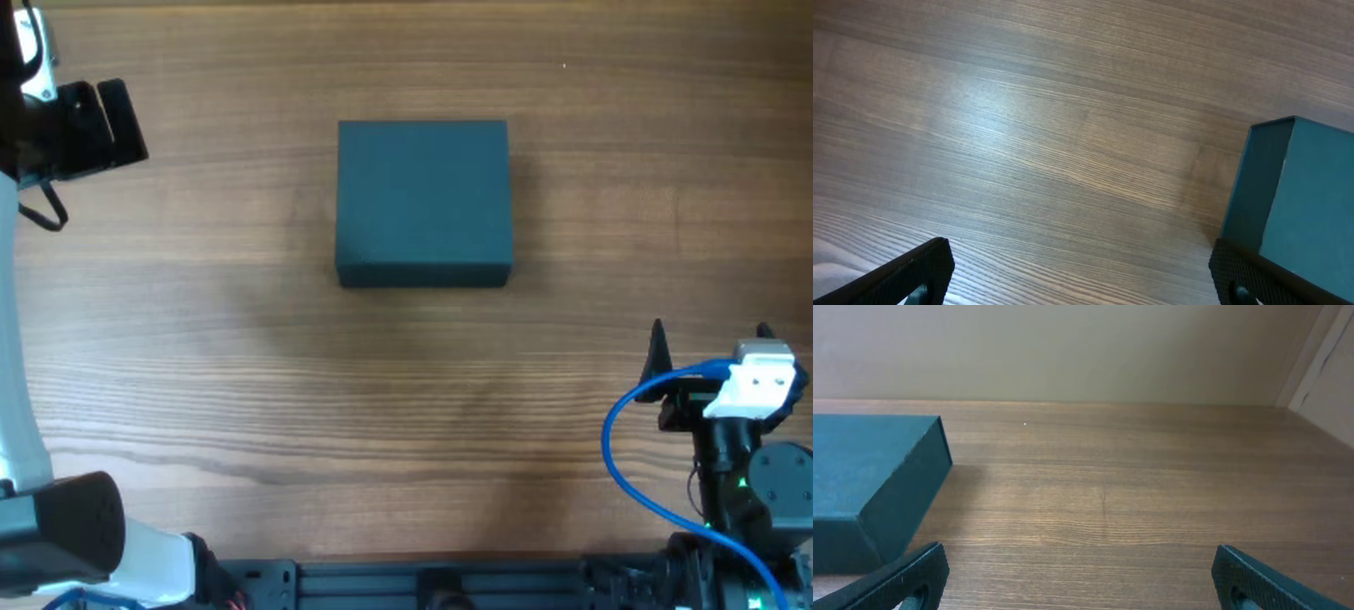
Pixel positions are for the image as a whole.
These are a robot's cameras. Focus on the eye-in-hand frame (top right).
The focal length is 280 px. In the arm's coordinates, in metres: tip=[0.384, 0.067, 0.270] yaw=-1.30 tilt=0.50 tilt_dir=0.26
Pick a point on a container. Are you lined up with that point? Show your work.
Container: at (1308, 199)
Where the gripper would land: (1082, 187)
Error right in the picture ≈ 0.253 m
Error up in the picture ≈ -0.005 m
Picture right, in the arm's axes = (cos(yaw), sin(yaw)) = (cos(-1.30), sin(-1.30)) = (0.267, -0.964)
Picture up, in the arm's axes = (-sin(yaw), cos(yaw)) = (0.964, 0.267)
Move = error right × picture right + error up × picture up = 0.253 × (0.267, -0.964) + (-0.005) × (0.964, 0.267) = (0.063, -0.245) m
New position = tip + move = (0.384, 0.067) + (0.063, -0.245) = (0.447, -0.178) m
Distance to move = √(0.063² + (-0.245)²) = 0.253 m
Lined up (within 0.02 m)? 0.253 ≥ 0.02, so no
